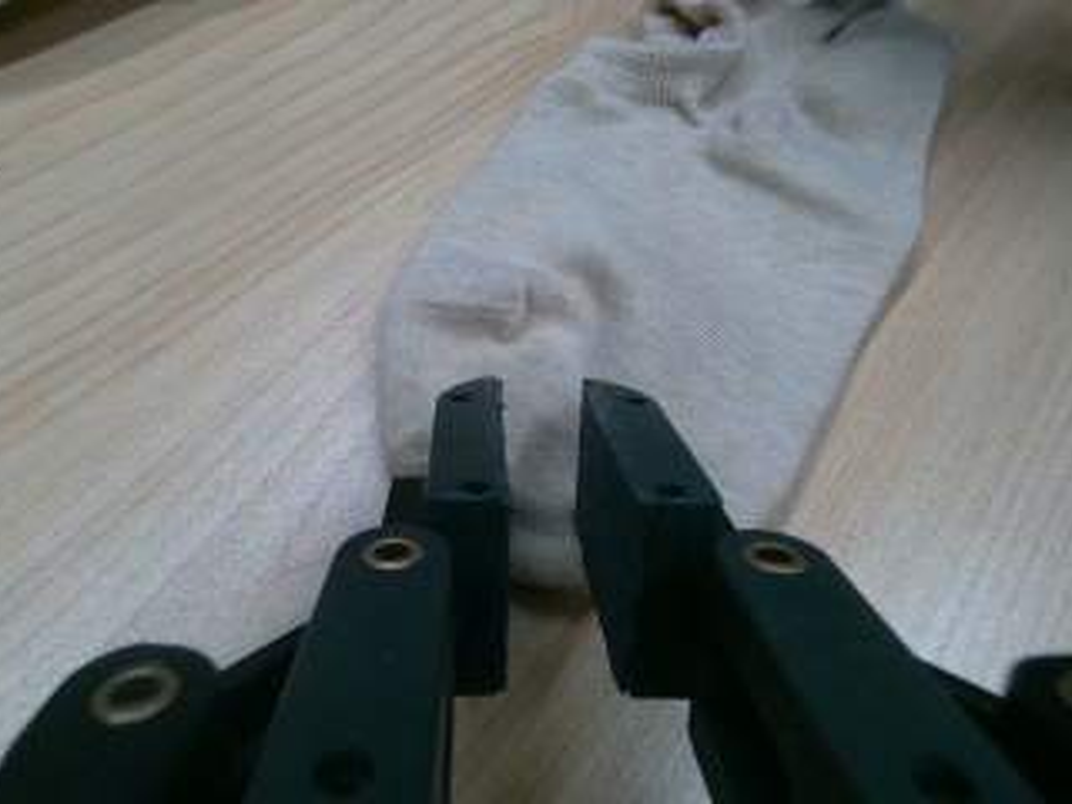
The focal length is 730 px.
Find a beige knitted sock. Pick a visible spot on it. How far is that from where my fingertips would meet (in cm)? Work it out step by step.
Where the fingertips would meet: at (531, 450), depth ≈ 11.4 cm
Beige knitted sock: at (664, 256), depth ≈ 13.1 cm
Forward = object depth − fingertip depth = 13.1 − 11.4 = 1.7 cm
Right of the fingertips ≈ 2.6 cm
Down from the fingertips ≈ -3.4 cm
Straight-line distance = √(forward² + right² + down²) = √(1.7² + 2.6² + (-3.4)²) = 4.6 cm
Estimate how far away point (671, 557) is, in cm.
7.1
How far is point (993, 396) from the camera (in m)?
0.131
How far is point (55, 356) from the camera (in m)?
0.125
